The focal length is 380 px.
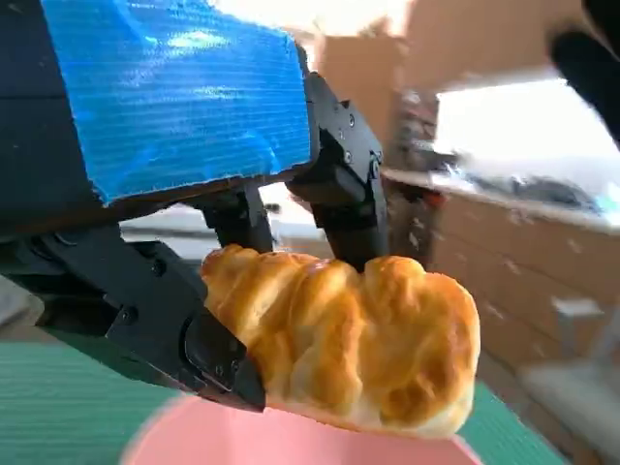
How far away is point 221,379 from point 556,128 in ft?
8.18

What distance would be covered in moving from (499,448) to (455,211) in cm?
227.4

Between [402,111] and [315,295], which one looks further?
[402,111]

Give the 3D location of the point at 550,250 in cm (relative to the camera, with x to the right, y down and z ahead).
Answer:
(115.0, 7.4, 179.1)

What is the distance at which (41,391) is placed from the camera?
34.9cm

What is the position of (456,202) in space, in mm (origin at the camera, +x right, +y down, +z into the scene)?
(967, -209, 2479)

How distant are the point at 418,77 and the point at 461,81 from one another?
53.5cm

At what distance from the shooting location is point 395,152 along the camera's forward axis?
3.40 metres

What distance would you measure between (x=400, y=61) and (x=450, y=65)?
2.173ft

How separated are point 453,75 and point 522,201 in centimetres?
106.8

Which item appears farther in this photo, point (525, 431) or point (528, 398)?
point (528, 398)

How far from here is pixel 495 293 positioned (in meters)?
2.06

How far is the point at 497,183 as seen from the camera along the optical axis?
8.039 feet

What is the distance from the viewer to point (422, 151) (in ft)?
10.29

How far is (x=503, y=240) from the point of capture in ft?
6.78

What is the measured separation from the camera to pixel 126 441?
309 millimetres

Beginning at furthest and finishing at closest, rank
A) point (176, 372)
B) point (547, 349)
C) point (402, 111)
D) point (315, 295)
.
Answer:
point (402, 111)
point (547, 349)
point (315, 295)
point (176, 372)

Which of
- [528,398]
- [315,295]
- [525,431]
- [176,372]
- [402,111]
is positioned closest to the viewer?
[176,372]

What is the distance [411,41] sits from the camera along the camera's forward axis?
3.09 metres

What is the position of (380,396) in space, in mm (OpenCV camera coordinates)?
(22, 50, 116)

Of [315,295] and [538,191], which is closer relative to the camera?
[315,295]

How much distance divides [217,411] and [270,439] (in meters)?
0.05

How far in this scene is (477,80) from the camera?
7.863ft
